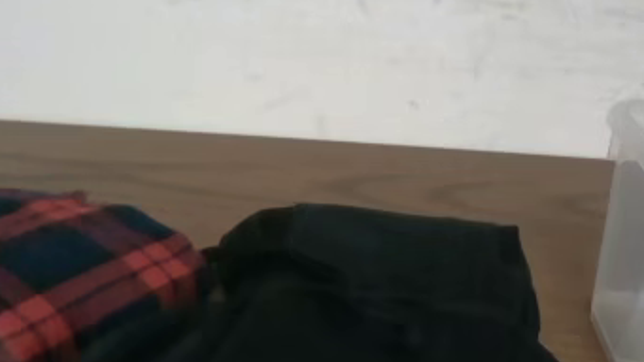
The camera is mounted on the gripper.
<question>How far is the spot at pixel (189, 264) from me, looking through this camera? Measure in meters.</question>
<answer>0.371 meters, roughly.</answer>
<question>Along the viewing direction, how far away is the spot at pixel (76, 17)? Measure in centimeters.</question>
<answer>60.1 centimeters or so.</answer>
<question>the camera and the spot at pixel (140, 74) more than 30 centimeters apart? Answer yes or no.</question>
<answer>yes</answer>
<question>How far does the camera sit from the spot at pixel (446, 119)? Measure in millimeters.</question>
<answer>About 601 millimeters from the camera.</answer>
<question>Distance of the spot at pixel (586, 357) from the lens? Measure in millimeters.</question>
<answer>I'd say 339 millimeters.</answer>
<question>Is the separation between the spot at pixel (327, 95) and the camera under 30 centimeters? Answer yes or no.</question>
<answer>no</answer>
